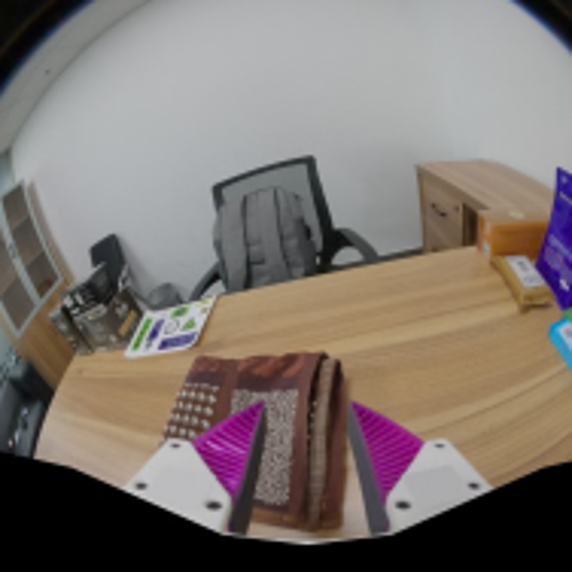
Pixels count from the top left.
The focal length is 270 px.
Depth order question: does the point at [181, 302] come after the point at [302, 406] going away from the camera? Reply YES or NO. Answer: YES
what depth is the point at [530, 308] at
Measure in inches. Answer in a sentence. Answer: The point at [530, 308] lies at roughly 9.9 in from the camera.
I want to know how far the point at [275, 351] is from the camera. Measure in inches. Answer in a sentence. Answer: The camera sees the point at [275, 351] at a depth of 13.9 in.
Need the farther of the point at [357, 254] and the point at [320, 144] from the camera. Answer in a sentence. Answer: Comparing the point at [357, 254] with the point at [320, 144], the object at greater depth is the point at [357, 254].
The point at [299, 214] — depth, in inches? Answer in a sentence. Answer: From the lens, the point at [299, 214] is about 34.7 in away.
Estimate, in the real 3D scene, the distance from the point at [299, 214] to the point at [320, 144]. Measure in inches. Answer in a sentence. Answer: Going straight from the point at [299, 214] to the point at [320, 144] covers 27.8 in.
